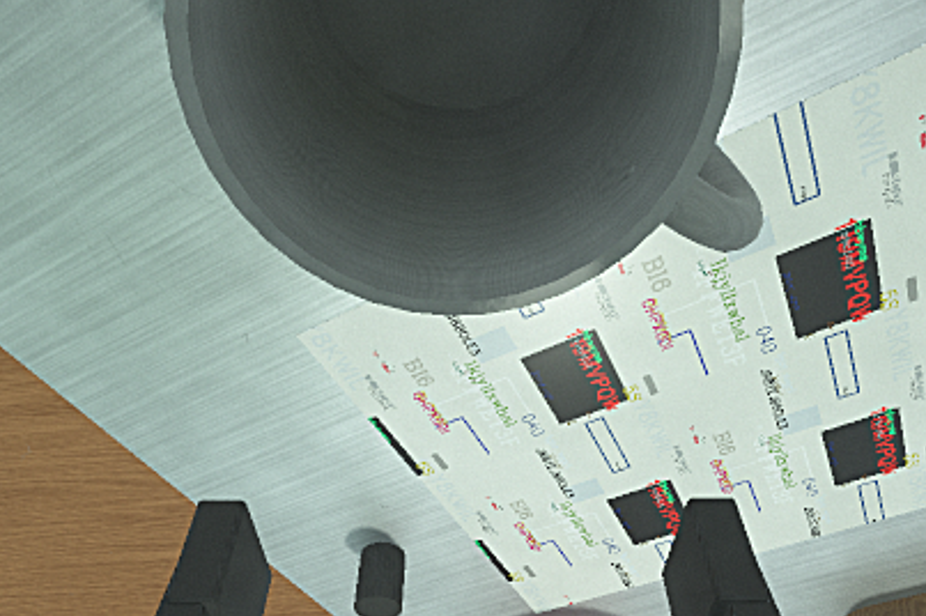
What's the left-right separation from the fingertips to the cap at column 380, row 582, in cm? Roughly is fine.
4 cm left
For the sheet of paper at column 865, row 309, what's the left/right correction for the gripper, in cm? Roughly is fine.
14 cm right
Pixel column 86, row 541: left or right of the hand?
Left
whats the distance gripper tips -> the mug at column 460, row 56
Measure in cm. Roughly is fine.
12 cm
